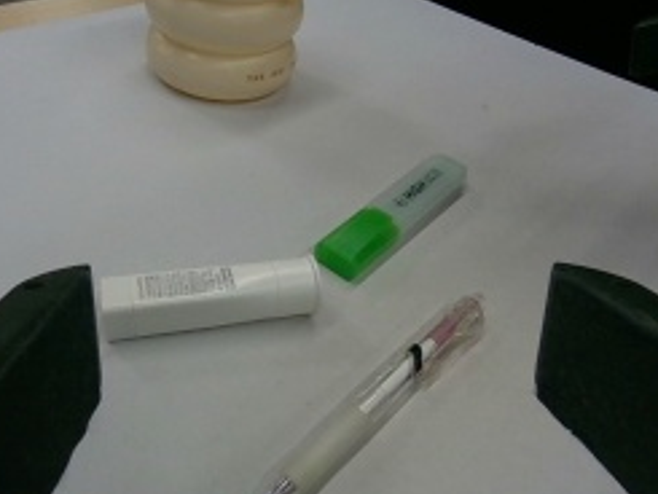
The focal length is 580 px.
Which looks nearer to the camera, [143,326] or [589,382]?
[589,382]

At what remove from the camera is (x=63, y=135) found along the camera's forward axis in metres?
0.322

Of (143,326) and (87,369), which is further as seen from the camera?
(143,326)

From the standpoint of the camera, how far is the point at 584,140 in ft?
1.413

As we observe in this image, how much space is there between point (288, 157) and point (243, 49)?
7.3 cm

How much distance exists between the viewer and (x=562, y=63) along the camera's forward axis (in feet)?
1.757

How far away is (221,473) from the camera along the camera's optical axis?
0.640 ft

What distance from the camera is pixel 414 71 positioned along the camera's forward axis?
1.549 feet

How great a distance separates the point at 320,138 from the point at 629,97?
28.7 cm

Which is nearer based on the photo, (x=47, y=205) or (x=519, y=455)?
(x=519, y=455)

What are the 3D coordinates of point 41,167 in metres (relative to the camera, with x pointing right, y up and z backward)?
(-0.154, 0.042, -0.296)

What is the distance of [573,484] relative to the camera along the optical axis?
0.727 feet

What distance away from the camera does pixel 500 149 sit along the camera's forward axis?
1.317 ft

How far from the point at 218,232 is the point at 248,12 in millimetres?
142

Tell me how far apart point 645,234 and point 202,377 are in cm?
27.4

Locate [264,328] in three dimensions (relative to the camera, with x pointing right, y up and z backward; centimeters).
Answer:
(-2.8, -3.5, -24.6)

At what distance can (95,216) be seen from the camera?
10.93 inches

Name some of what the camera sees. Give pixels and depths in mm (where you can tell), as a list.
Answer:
- white tube (208, 296): 227 mm
- cream ring-shaped cup (224, 9)
- green highlighter (390, 216): 300 mm
- clear pen (371, 409)
